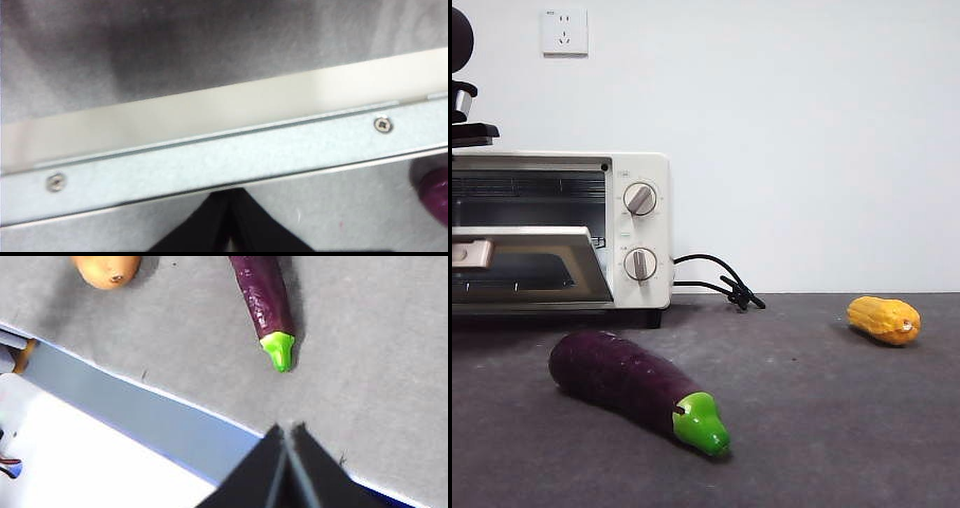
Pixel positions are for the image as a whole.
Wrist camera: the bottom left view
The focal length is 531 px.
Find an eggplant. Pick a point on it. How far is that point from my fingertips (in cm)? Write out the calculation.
Where the fingertips would meet: pixel (291, 436), depth ≈ 13.4 cm
Eggplant: pixel (256, 279), depth ≈ 44.7 cm
Ahead = object depth − fingertip depth = 44.7 − 13.4 = 31.3 cm
Right of the fingertips ≈ -2.9 cm
Down from the fingertips ≈ -7.2 cm
Straight-line distance = √(ahead² + right² + down²) = √(31.3² + (-2.9)² + (-7.2)²) = 32.2 cm
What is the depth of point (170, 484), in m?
0.46
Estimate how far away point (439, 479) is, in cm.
36.6
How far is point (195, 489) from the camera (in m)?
0.45
